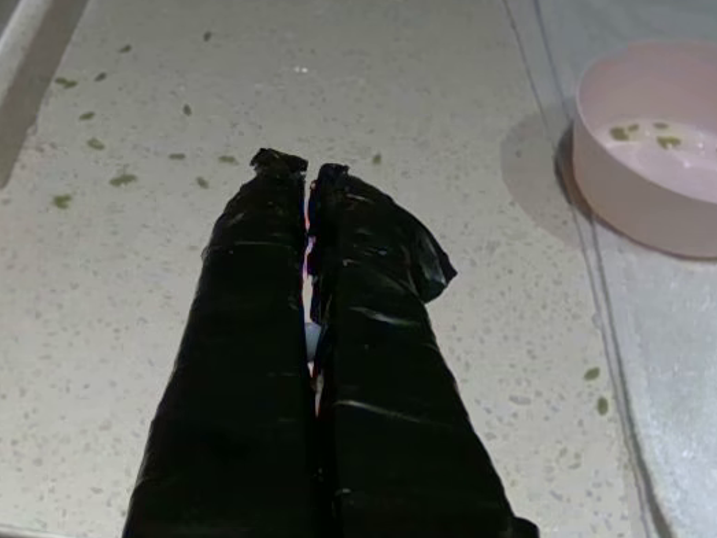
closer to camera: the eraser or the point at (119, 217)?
I can't tell, because I don't see any eraser.
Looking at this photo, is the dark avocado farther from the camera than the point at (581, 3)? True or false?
I can't tell, because I don't see any dark avocado.
Estimate how far from the lens the pale pink bowl is.
48.4 centimeters
